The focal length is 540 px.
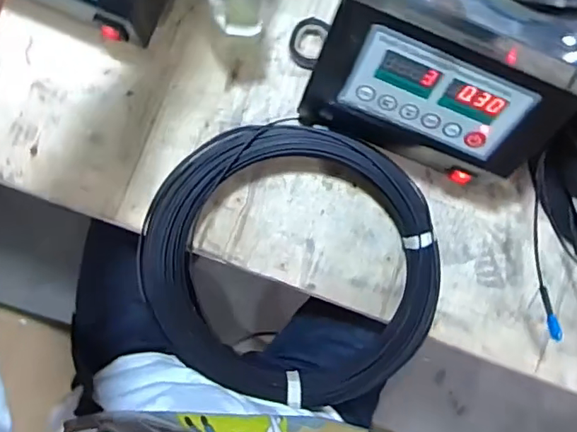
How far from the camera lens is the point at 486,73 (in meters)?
0.45

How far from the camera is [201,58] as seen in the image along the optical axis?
613mm

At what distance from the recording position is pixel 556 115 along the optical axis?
1.517ft

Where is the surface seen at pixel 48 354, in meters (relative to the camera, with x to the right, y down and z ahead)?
(-0.335, 0.193, 0.748)

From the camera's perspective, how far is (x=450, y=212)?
24.83 inches

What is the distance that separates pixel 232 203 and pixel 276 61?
0.17 meters

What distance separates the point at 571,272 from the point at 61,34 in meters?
0.65

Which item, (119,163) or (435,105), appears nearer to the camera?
(435,105)

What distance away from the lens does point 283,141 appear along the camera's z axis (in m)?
0.55

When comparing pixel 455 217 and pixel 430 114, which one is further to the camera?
pixel 455 217

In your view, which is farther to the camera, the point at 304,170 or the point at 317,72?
the point at 304,170

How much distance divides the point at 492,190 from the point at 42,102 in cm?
52.6

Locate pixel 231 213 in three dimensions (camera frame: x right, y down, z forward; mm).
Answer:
(-65, -3, 611)

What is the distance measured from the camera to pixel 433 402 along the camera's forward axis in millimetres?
1406

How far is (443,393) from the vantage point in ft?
4.63

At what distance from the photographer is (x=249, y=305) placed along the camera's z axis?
1342mm

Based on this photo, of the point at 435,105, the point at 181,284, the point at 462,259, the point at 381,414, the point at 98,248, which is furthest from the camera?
the point at 381,414

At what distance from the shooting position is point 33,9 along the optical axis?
59.2cm

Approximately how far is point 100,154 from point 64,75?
98mm

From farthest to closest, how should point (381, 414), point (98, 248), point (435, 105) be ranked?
point (381, 414) → point (98, 248) → point (435, 105)

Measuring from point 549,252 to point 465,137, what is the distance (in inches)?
9.28

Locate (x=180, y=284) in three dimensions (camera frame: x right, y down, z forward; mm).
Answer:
(-115, 73, 572)

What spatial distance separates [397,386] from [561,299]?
2.726ft
